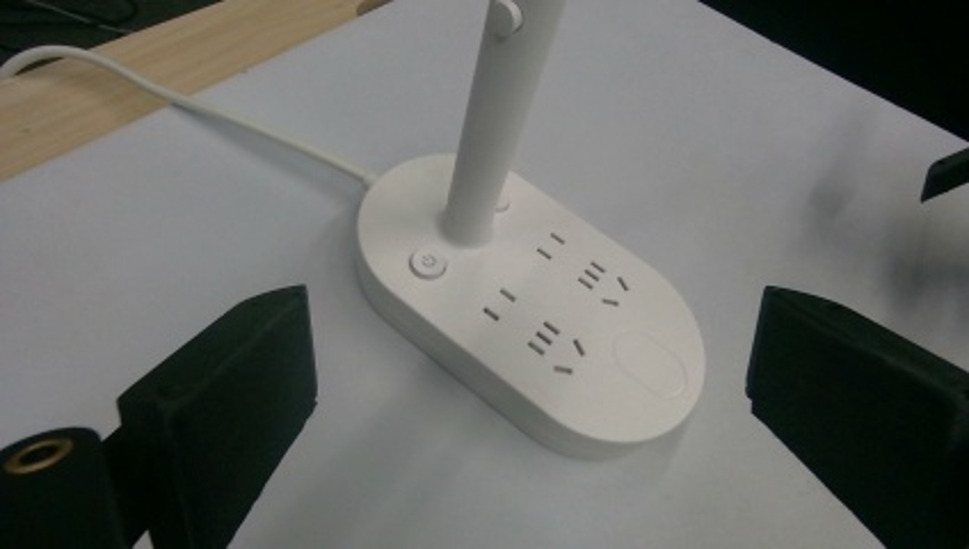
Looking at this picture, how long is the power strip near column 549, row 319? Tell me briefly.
It's about 6.9 inches long.

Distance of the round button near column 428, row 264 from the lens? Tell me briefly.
It's roughly 8.7 inches from the lens.

